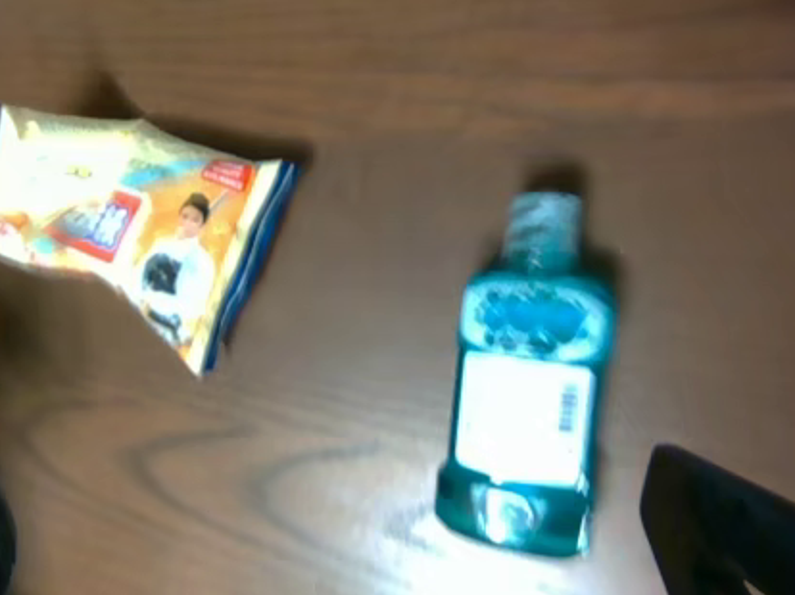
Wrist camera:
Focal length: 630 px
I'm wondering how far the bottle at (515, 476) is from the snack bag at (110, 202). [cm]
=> About 26.7 cm
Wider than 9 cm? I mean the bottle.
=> No
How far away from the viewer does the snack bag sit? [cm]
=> About 36.8 cm
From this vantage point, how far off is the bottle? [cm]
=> About 29.2 cm
